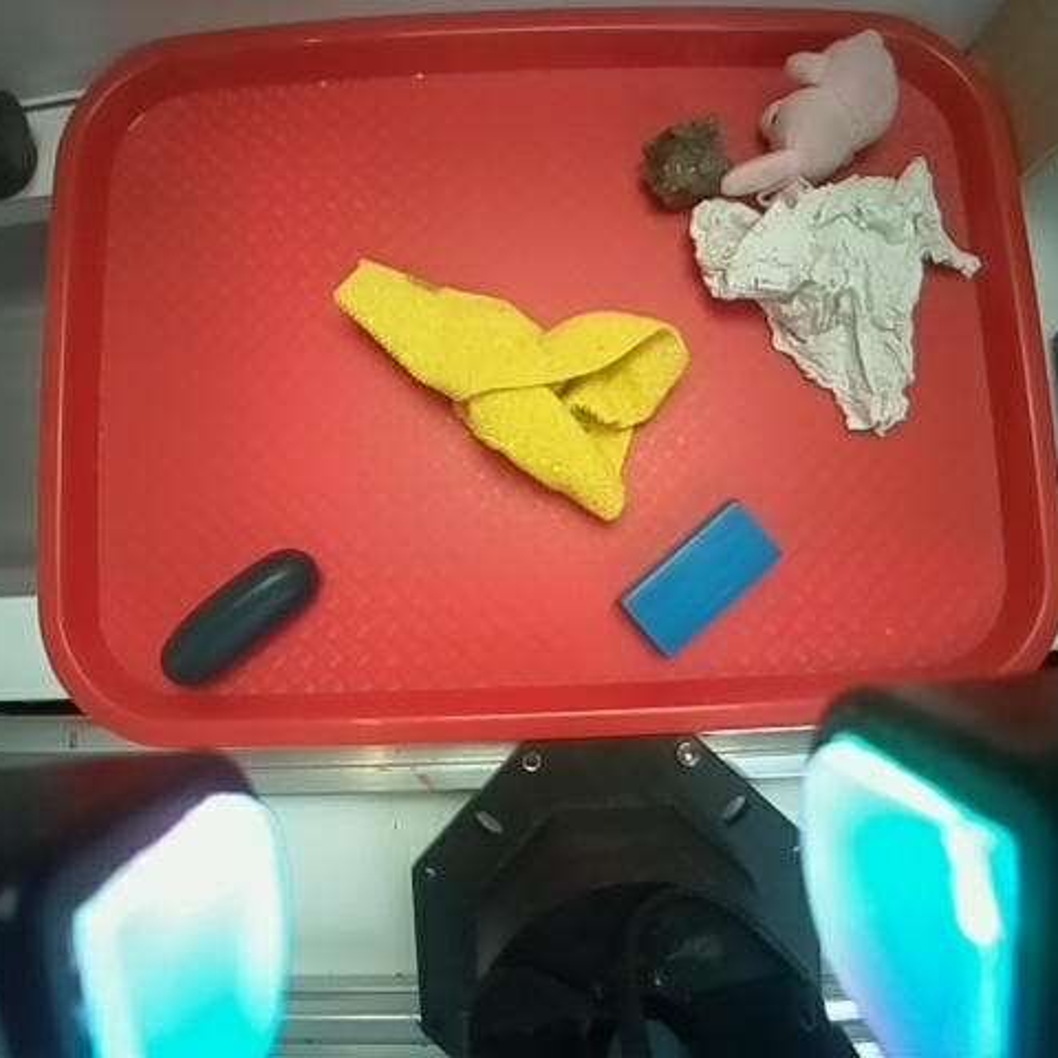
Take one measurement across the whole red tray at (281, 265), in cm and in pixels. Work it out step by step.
Actual span ≈ 41.0 cm
Edges: (43, 393), (1043, 356)
Apparent span = √((1043 - 43)² + (393 - 356)²) = 1001 px
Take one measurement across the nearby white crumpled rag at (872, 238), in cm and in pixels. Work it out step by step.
Actual span ≈ 9.6 cm
Edges: (774, 340), (930, 179)
Apparent span = √((930 - 774)² + (340 - 179)²) = 224 px
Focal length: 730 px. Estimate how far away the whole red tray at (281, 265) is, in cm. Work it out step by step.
Distance from the camera = focal length · actual span / apparent span = 730 · 41.0 / 1001 = 29.9 cm
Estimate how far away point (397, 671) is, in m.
0.29
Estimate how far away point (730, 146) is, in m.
0.31
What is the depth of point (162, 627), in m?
0.29
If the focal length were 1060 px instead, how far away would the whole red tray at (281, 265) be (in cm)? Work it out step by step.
Distance from the camera = focal length · actual span / apparent span = 1060 · 41.0 / 1001 = 43.4 cm
